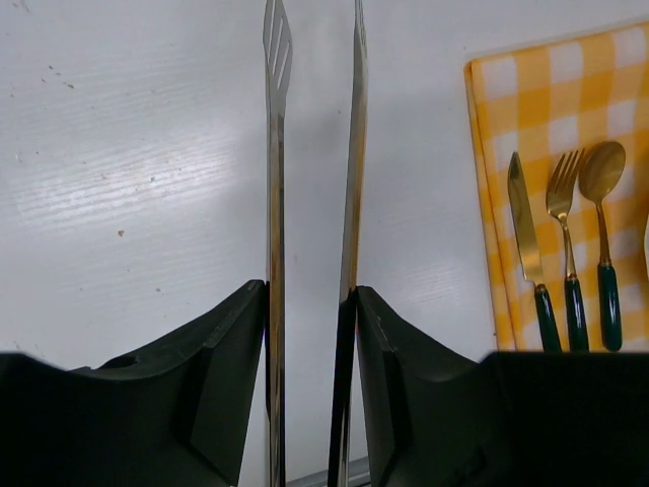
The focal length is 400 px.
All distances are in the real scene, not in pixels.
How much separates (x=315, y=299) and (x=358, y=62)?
17.1 cm

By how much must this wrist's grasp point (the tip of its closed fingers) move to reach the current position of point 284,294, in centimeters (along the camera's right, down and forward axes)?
(-2.3, 1.8, 14.1)

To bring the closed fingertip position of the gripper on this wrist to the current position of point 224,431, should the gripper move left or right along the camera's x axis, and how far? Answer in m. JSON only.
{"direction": "left", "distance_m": 0.018}

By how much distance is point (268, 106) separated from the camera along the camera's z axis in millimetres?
265

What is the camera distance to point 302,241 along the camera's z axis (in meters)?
0.289

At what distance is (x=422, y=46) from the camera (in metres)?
0.276

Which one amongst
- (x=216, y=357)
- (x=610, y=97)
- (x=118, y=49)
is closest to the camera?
(x=216, y=357)

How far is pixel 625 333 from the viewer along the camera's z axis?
35.1 cm

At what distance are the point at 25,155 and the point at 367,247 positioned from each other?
23.2cm

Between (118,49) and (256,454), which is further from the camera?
(256,454)

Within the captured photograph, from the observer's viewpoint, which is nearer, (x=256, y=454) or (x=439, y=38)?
(x=439, y=38)

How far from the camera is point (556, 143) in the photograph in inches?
11.89

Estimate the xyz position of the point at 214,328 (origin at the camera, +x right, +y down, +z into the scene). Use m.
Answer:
(-0.027, 0.020, 0.098)

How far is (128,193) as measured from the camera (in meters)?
0.261

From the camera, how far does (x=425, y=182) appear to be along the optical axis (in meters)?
0.297

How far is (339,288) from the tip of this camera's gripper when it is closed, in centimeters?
15.4

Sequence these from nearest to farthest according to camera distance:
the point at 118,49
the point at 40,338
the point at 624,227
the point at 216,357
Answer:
the point at 216,357, the point at 118,49, the point at 40,338, the point at 624,227

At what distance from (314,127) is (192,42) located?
0.094 meters

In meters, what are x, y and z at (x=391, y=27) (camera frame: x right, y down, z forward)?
(0.046, -0.150, 0.270)

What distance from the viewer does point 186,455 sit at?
7.2 centimetres

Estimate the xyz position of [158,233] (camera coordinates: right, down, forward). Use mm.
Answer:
(-113, -9, 270)

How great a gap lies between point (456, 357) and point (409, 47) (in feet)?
0.836

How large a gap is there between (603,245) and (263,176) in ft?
0.935

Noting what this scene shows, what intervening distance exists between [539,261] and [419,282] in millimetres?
102

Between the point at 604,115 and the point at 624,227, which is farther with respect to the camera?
the point at 624,227

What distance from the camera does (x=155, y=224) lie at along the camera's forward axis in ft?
0.880

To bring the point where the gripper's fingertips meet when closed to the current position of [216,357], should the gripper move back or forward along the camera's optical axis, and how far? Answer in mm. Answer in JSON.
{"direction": "back", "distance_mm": 61}
